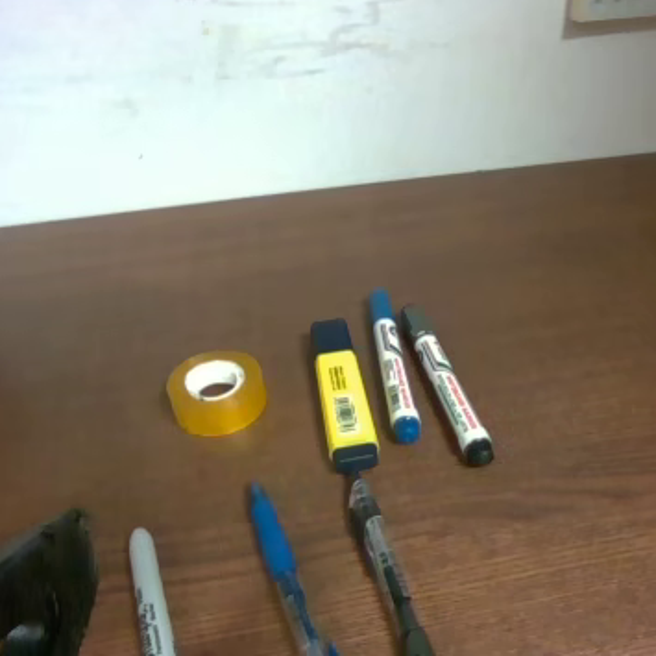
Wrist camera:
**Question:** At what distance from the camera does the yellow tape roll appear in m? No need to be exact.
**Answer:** 0.36 m.

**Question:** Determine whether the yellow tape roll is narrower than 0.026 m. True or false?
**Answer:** False.

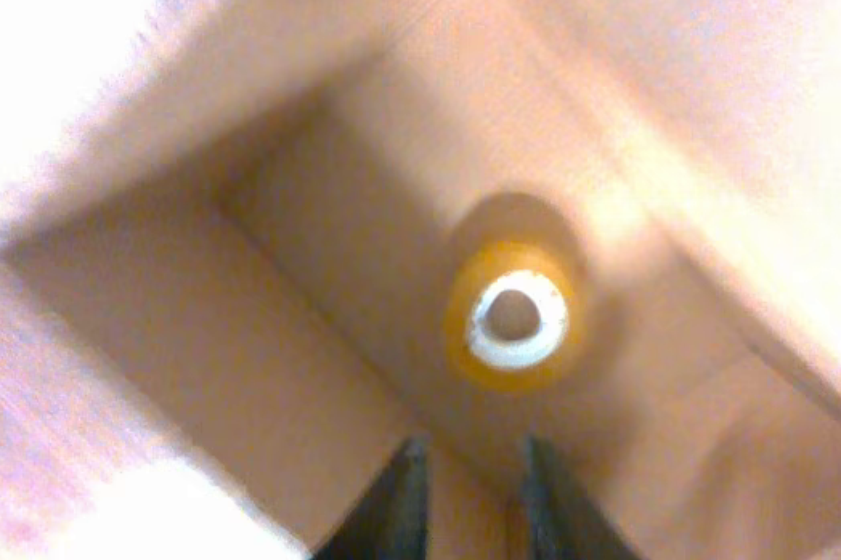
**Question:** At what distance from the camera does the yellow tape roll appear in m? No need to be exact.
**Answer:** 0.22 m.

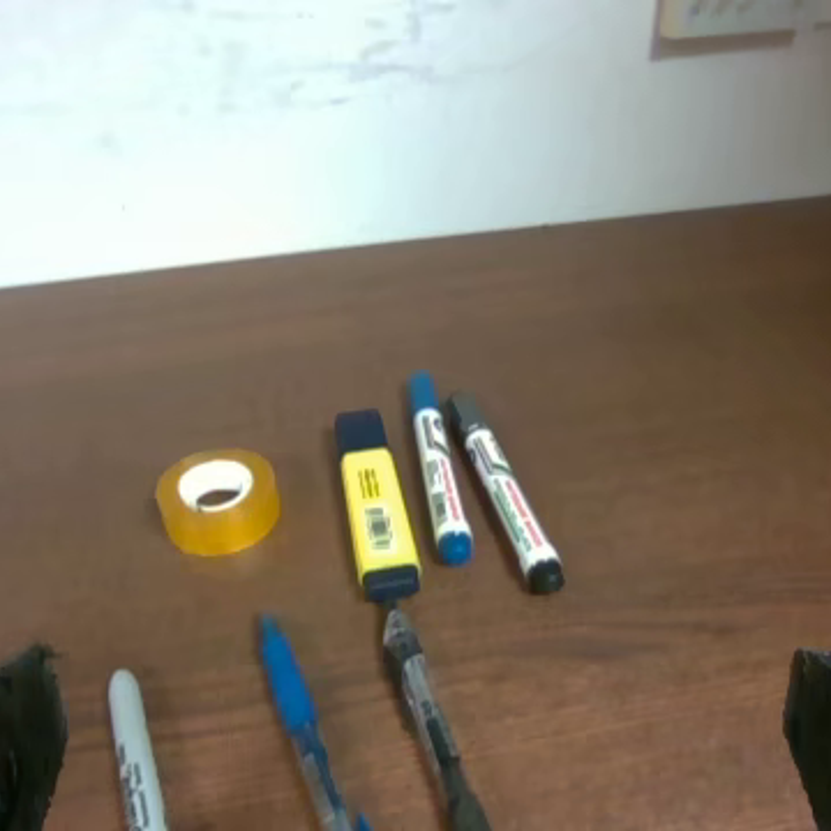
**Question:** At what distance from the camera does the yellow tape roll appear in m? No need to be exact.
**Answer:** 0.35 m.

